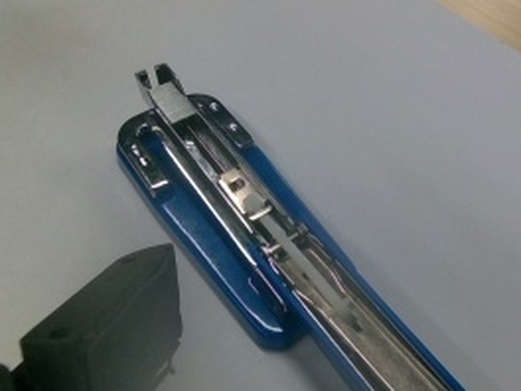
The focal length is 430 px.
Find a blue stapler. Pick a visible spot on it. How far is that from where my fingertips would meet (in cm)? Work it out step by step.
Where the fingertips would meet: at (354, 261), depth ≈ 11.2 cm
Blue stapler: at (223, 202), depth ≈ 16.9 cm
Forward = object depth - fingertip depth = 16.9 - 11.2 = 5.7 cm
Right of the fingertips ≈ -4.7 cm
Down from the fingertips ≈ -2.0 cm
Straight-line distance = sqrt(forward^2 + right^2 + down^2) = sqrt(5.7^2 + (-4.7)^2 + (-2.0)^2) = 7.7 cm
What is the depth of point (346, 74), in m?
0.256
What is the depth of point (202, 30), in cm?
27.0
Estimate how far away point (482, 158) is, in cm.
22.6
